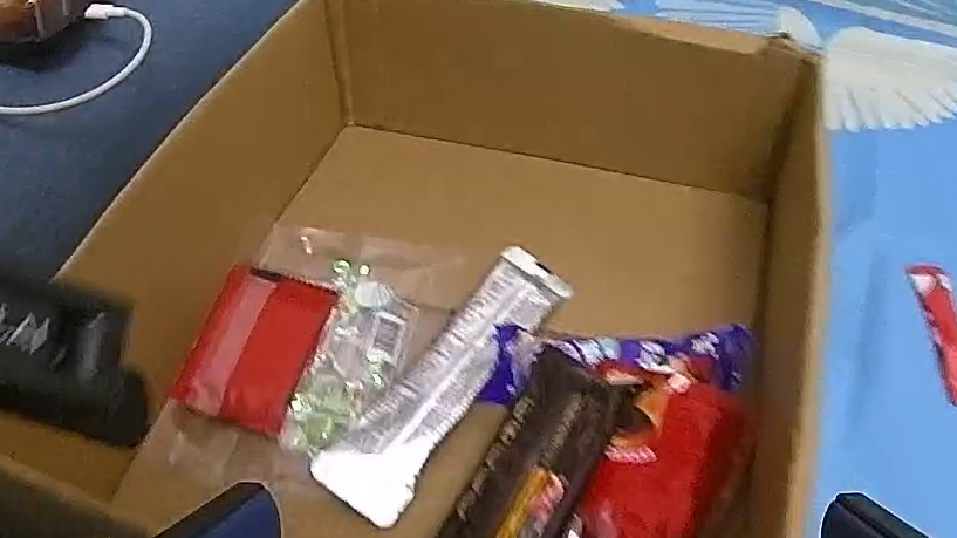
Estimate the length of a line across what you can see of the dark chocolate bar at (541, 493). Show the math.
Physical size ≈ 4.2 cm
Opposite edges: (482, 462), (574, 511)
Size in pixels = √((574 - 482)² + (511 - 462)²) = 104 px
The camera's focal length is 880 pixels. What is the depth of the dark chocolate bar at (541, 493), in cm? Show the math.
Distance from the camera = focal length · physical size / size in pixels = 880 · 4.2 / 104 = 35.5 cm
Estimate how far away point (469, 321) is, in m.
0.41
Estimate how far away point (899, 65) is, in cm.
65.2
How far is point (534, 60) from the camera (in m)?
0.48
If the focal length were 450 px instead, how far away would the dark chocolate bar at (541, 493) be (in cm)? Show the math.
Distance from the camera = focal length · physical size / size in pixels = 450 · 4.2 / 104 = 18.2 cm
